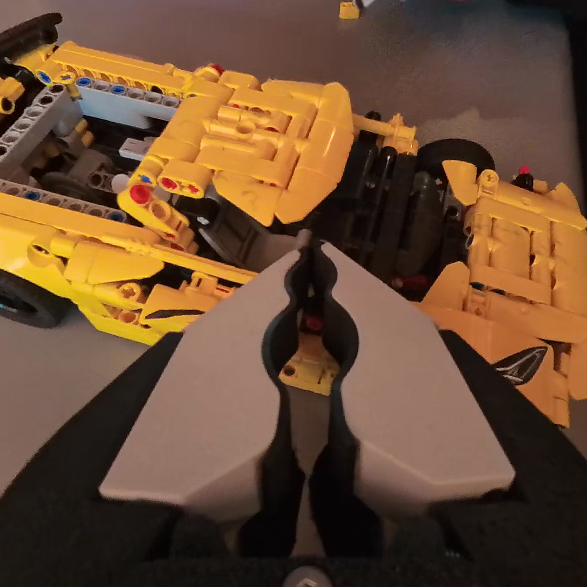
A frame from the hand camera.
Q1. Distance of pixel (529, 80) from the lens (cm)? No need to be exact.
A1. 28 centimeters

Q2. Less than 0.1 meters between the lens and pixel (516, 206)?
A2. no

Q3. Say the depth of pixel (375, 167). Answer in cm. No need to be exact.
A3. 17 centimeters

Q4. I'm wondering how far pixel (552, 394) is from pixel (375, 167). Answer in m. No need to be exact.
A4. 0.10 meters

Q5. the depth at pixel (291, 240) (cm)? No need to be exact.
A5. 16 centimeters

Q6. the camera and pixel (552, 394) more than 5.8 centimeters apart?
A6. yes

